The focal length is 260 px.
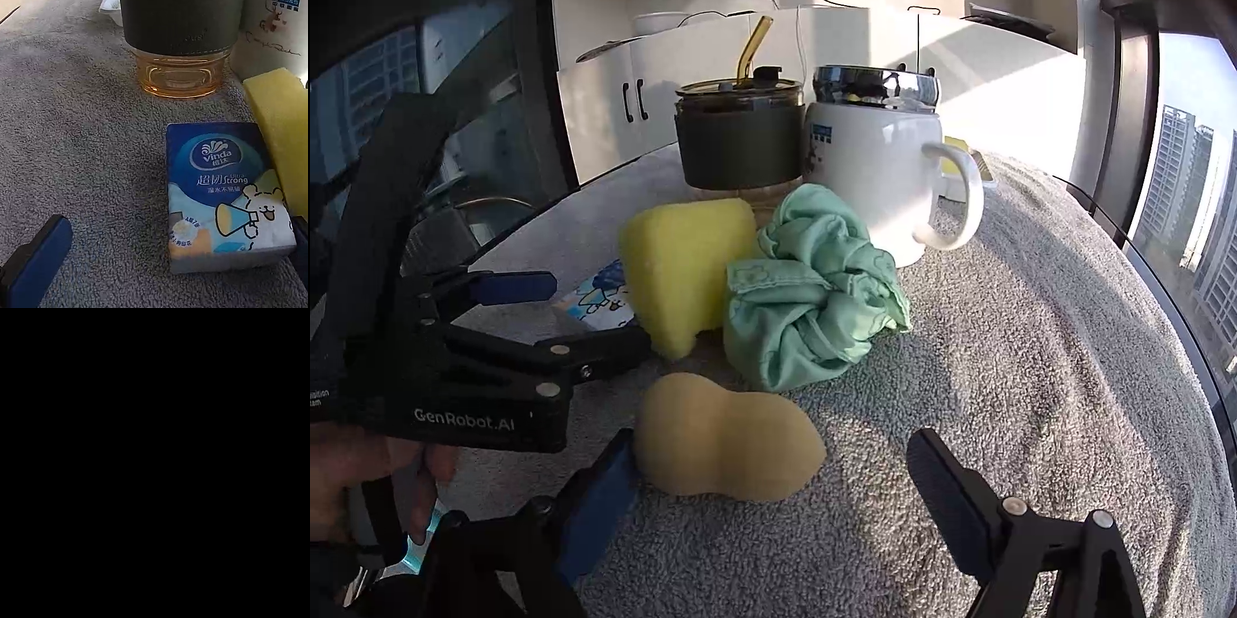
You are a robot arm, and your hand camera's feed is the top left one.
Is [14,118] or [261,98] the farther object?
[14,118]

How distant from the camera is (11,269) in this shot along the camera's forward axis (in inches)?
2.80

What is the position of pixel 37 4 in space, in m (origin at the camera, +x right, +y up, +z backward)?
(-0.274, 0.332, -0.466)

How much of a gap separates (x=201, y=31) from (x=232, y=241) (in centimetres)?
12.0

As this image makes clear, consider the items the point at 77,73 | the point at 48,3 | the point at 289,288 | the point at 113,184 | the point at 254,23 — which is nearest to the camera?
the point at 289,288

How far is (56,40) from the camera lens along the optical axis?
289 millimetres

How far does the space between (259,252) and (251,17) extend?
0.162 meters

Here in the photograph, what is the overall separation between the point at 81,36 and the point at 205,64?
19.8 centimetres

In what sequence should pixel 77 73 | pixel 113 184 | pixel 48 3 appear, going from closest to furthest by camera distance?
pixel 113 184 → pixel 77 73 → pixel 48 3

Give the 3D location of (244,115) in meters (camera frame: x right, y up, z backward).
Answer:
(0.064, 0.027, -0.173)

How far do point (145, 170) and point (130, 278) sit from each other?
0.206 feet

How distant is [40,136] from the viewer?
0.171 m

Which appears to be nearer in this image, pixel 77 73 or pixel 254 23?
pixel 254 23

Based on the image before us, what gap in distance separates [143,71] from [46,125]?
8.3 centimetres

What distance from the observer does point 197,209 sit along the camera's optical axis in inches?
3.83

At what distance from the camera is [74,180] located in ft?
0.473

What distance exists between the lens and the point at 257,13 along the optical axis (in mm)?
155

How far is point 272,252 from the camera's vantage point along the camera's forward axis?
87 millimetres

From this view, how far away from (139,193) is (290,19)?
0.154 m

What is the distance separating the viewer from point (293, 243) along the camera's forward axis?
85mm

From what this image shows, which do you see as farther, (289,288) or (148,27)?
(148,27)

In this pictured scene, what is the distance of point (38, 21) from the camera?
1.200 ft

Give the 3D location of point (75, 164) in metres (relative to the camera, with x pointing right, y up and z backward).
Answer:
(-0.048, -0.007, -0.152)
